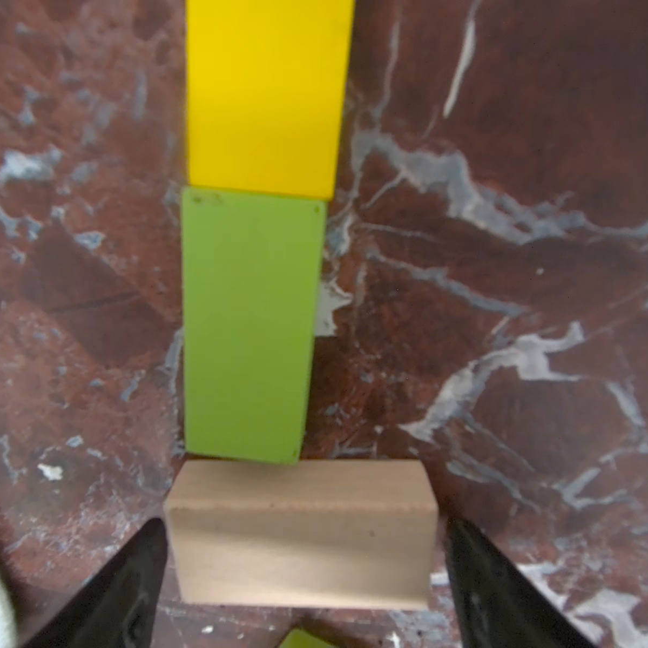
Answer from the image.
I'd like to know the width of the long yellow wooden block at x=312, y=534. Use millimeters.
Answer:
32 millimeters.
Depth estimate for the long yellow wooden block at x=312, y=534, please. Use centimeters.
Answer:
8.0 centimeters.
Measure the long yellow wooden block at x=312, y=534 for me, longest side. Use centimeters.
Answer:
5.8 centimeters.
